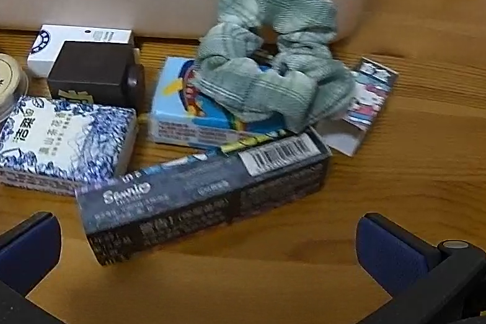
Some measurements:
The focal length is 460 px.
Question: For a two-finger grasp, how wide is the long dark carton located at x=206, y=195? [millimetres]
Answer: ~32 mm.

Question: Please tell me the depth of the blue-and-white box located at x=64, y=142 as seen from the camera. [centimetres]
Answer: ~20.4 cm.

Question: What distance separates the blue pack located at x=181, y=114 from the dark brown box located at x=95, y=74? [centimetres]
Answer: ~4.8 cm.

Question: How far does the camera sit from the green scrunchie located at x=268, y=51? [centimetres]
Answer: ~23.1 cm.

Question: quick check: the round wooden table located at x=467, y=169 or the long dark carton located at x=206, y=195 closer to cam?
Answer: The long dark carton.

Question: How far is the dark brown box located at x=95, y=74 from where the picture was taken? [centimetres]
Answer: ~22.3 cm.

